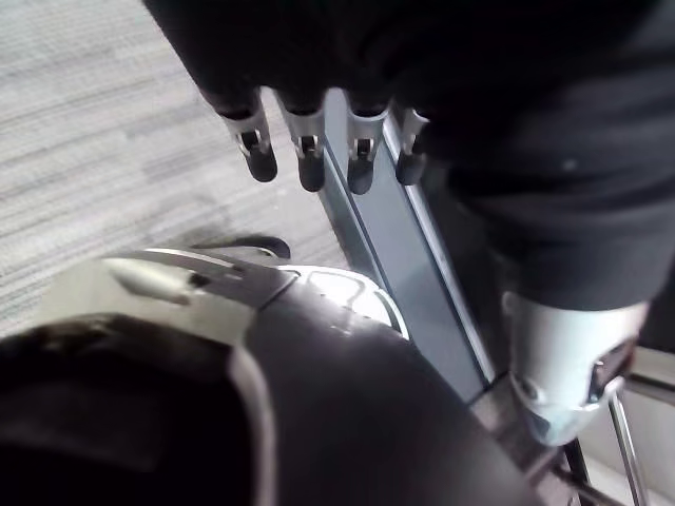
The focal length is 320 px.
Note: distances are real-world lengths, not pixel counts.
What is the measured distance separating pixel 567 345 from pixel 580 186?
39mm

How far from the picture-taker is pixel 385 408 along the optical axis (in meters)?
0.088

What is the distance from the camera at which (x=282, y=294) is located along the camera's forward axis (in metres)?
0.144

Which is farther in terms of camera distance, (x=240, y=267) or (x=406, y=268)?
(x=406, y=268)

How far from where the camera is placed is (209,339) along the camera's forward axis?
0.124 metres

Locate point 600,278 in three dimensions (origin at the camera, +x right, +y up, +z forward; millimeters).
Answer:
(50, -3, 63)

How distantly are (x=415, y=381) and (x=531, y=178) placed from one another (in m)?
0.062

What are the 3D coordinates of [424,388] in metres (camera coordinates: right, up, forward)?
(0.022, -0.035, 0.091)

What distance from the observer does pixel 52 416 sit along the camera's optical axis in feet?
0.328

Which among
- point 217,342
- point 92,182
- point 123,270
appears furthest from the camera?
point 92,182

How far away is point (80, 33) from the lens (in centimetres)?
46.7

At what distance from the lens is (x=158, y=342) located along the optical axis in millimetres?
128

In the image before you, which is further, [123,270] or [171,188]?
[171,188]

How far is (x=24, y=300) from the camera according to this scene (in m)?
0.443

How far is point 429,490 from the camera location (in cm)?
6.9

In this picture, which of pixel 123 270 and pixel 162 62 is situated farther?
pixel 162 62

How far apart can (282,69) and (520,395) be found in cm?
10.9

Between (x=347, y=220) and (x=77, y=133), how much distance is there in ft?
1.372

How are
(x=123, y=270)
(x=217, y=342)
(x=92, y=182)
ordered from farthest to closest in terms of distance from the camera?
(x=92, y=182) > (x=123, y=270) > (x=217, y=342)

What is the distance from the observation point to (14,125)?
0.439m

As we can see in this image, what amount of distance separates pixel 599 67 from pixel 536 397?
77 mm

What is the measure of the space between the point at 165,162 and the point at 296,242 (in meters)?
0.241

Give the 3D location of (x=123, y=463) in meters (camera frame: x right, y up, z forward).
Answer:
(-0.064, -0.057, 0.091)
